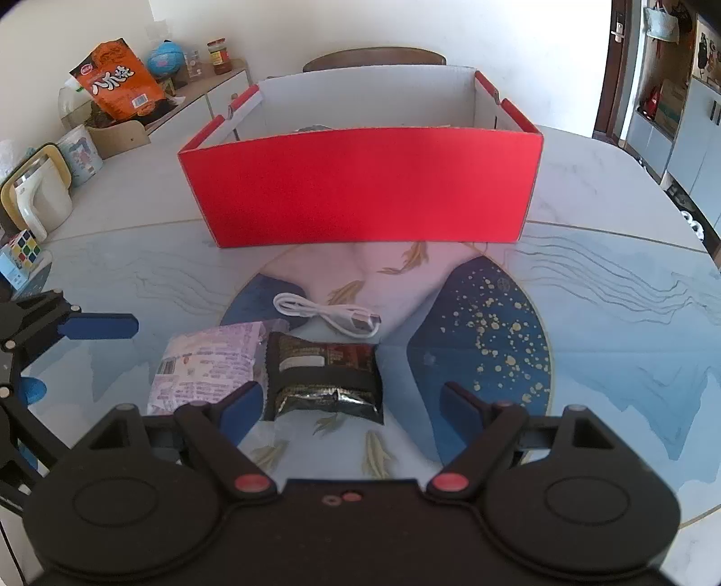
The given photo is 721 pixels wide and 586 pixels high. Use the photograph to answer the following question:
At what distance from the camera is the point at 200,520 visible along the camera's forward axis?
0.139 ft

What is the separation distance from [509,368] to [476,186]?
0.438 feet

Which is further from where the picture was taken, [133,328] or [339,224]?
[339,224]

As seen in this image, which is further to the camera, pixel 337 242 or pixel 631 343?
pixel 337 242

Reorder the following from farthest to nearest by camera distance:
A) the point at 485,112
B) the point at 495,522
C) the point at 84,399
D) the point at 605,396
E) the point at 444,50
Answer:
the point at 444,50
the point at 485,112
the point at 84,399
the point at 605,396
the point at 495,522

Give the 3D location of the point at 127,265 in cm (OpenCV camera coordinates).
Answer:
(-25.5, -4.8, 31.7)

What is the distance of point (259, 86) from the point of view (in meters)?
0.347

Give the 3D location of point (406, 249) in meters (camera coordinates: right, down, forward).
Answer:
(0.046, -0.050, 0.280)

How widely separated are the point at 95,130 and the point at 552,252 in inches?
37.06

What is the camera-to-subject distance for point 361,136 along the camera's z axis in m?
0.203

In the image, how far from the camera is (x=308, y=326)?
24.0 cm

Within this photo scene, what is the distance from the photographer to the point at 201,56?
88.9cm

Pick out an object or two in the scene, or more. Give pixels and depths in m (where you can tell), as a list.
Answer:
- white kettle [42,203]
- orange snack bag [118,80]: 0.487 m
- small globe [165,57]: 0.784 m
- sideboard [216,88]: 0.806 m
- jar [220,57]: 0.847 m

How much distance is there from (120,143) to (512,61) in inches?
46.71

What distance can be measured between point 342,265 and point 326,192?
0.202 feet

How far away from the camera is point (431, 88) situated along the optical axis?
336 mm

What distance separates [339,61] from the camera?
2.756 feet

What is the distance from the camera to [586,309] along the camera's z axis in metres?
0.222
